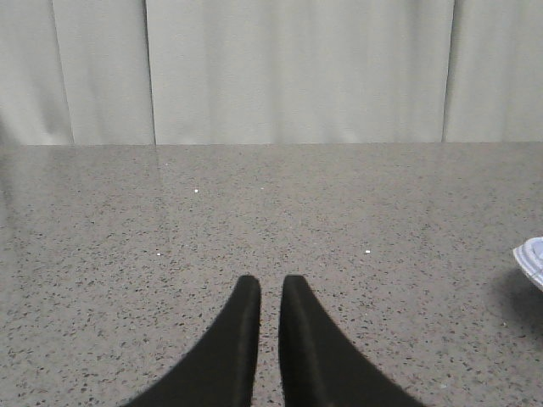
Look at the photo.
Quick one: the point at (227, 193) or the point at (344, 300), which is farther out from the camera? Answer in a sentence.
The point at (227, 193) is the farther one.
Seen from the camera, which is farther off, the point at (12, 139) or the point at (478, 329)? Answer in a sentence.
That would be the point at (12, 139).
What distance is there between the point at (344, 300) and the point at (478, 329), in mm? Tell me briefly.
Estimated: 80 millimeters.
